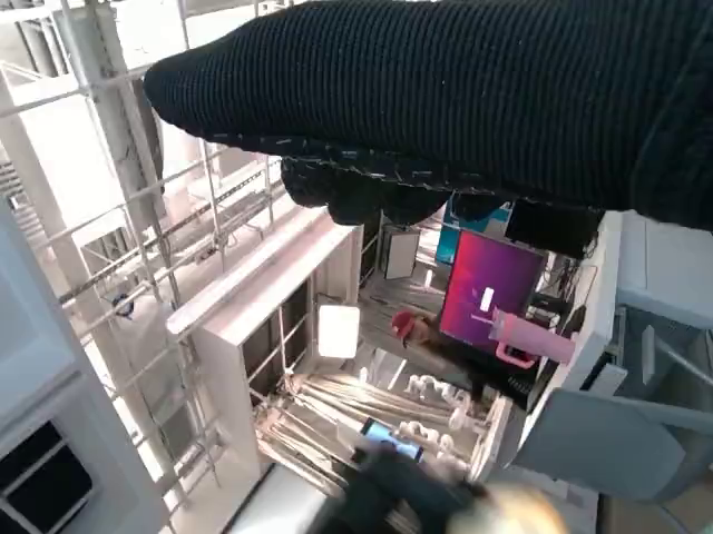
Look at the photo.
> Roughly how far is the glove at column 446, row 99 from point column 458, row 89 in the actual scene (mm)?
2
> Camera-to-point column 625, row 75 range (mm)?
54
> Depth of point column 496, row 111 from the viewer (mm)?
61
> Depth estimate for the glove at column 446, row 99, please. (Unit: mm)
64
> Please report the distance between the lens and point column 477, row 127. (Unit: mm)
63
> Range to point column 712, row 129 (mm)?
49
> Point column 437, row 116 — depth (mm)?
65
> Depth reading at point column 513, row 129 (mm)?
62
